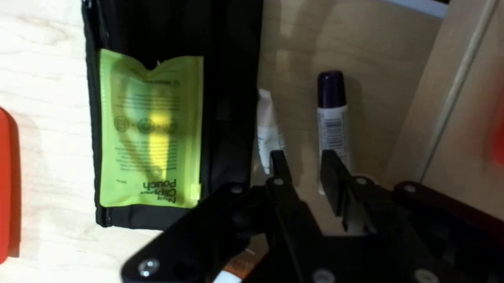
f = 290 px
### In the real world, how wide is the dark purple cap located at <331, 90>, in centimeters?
1.6 centimeters

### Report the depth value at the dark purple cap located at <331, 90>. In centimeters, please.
17.7 centimeters

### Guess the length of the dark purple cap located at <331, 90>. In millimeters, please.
23 millimeters

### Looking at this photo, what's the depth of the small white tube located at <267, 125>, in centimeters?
19.5 centimeters

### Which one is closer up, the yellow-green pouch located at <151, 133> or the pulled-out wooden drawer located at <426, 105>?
The pulled-out wooden drawer

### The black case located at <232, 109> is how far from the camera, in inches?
7.3 inches

